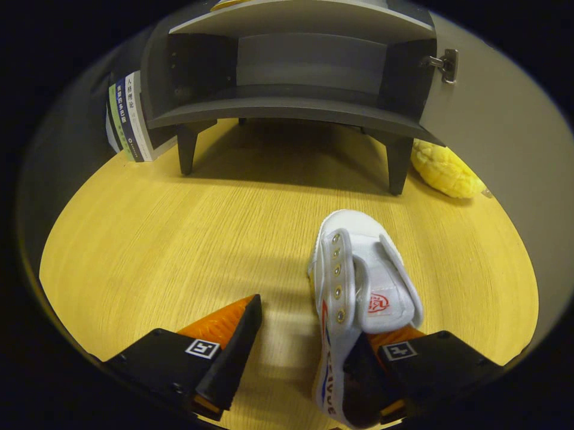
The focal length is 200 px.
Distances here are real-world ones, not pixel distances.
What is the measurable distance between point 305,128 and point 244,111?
0.290m

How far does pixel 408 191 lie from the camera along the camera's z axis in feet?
0.833

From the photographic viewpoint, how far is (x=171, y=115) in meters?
0.174

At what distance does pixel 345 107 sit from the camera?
0.160 meters

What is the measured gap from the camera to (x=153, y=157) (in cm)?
32.8

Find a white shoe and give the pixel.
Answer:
[359, 280]

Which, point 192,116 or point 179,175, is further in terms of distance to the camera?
point 179,175

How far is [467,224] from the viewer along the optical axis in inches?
8.21

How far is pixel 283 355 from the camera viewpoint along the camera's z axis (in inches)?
4.67

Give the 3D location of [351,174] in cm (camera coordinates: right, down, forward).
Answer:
(9.5, -7.2, 27.8)

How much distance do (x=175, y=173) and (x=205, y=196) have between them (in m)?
0.118

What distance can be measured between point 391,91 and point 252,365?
457 mm

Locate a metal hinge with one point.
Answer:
(445,63)

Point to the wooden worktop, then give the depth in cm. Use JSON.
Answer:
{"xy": [159, 251], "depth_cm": 19.6}

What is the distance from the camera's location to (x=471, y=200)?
0.243 metres

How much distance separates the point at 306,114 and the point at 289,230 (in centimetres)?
13.4

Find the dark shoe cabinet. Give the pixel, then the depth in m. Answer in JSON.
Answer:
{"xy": [290, 89], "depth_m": 0.243}

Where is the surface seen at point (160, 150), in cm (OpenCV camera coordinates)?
(-27.8, -16.2, 33.9)

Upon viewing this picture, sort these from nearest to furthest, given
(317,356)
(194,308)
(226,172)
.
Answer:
(317,356) → (194,308) → (226,172)

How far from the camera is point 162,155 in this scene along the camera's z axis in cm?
37.2

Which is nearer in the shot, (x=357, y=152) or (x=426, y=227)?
(x=426, y=227)
